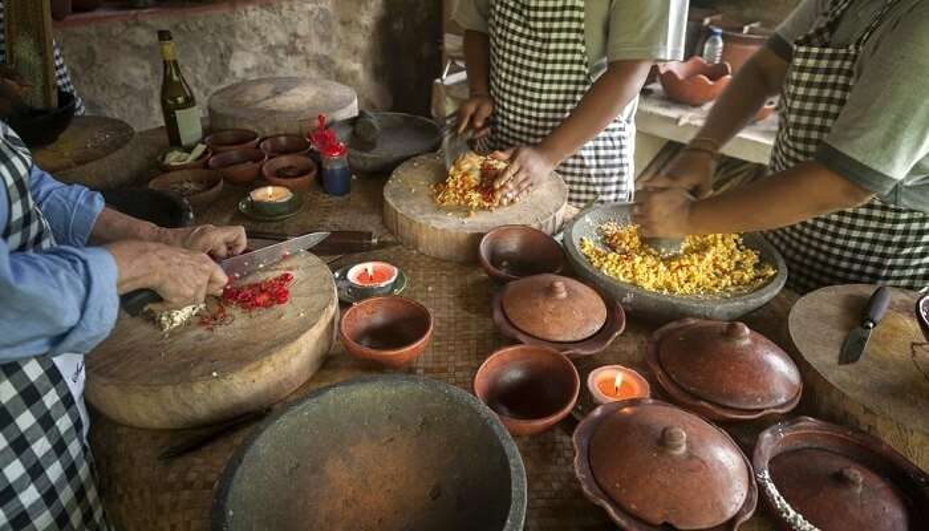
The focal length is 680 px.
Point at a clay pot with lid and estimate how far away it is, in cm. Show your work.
Pixel: (723, 369)
Opposite edges: (648, 347), (800, 393)
Size in pixels = sqrt((800 - 648)^2 + (393 - 347)^2) = 159 px
Actual size: about 21.7 cm
Depth = focal length * actual size / size in pixels = 680 * 21.7 / 159 = 92.8 cm
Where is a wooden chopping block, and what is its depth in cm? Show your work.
Pixel: (216, 357)
Opposite edges: (92, 402), (336, 312)
Size in pixels = sqrt((336 - 92)^2 + (402 - 312)^2) = 260 px
Actual size: about 36.7 cm
Depth = focal length * actual size / size in pixels = 680 * 36.7 / 260 = 96.0 cm
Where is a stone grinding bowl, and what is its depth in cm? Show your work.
Pixel: (668, 302)
Opposite edges: (567, 251), (766, 302)
Size in pixels = sqrt((766 - 567)^2 + (302 - 251)^2) = 205 px
Actual size: about 33.3 cm
Depth = focal length * actual size / size in pixels = 680 * 33.3 / 205 = 110.5 cm
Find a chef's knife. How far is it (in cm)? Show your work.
Pixel: (231, 267)
Opposite edges: (122, 307), (327, 235)
Size in pixels = sqrt((327 - 122)^2 + (307 - 235)^2) = 217 px
Actual size: about 35.0 cm
Depth = focal length * actual size / size in pixels = 680 * 35.0 / 217 = 109.7 cm
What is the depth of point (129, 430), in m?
0.95
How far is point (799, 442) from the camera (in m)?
0.85
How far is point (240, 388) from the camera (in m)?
0.94
